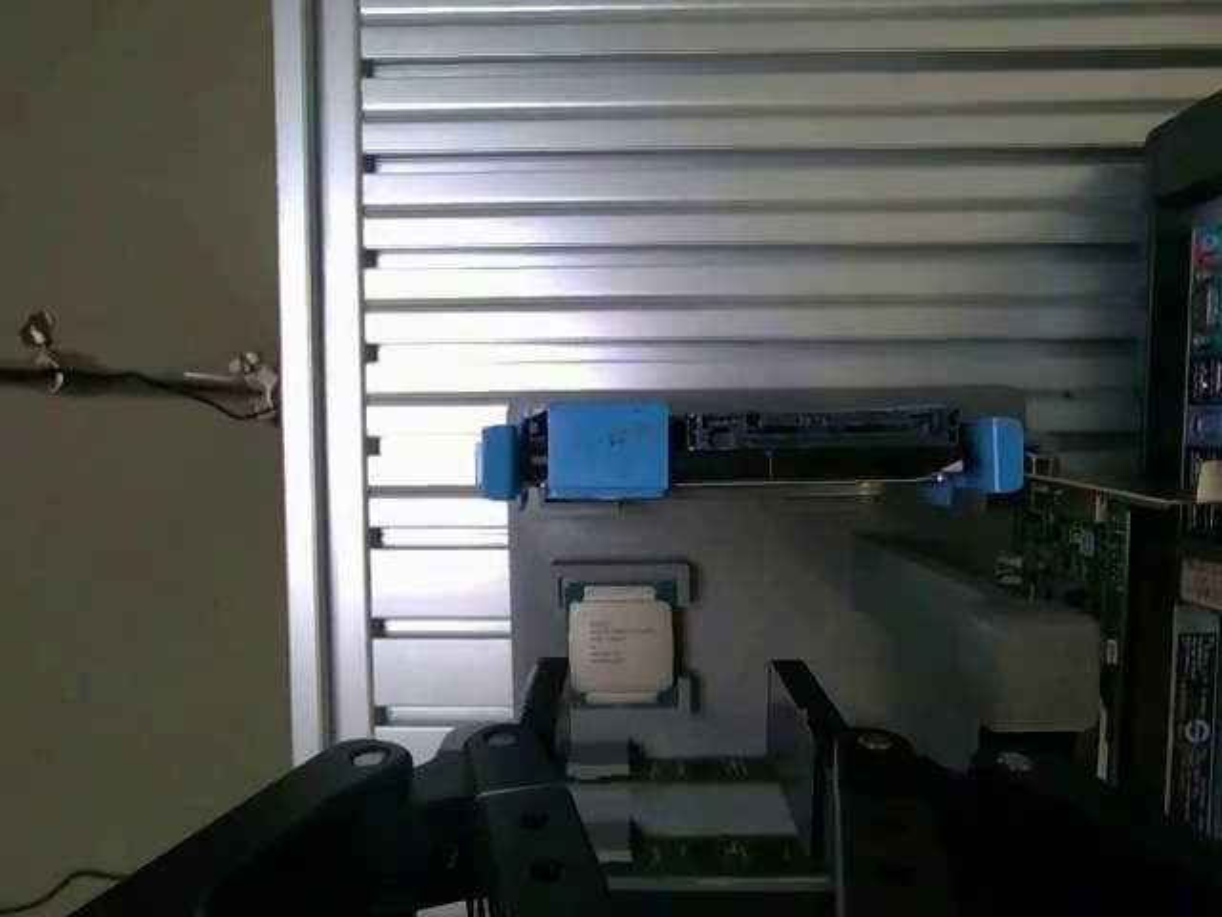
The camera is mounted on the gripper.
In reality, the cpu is 43 mm wide.
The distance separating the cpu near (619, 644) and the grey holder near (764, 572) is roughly 68 mm.
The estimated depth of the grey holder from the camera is 313 mm.
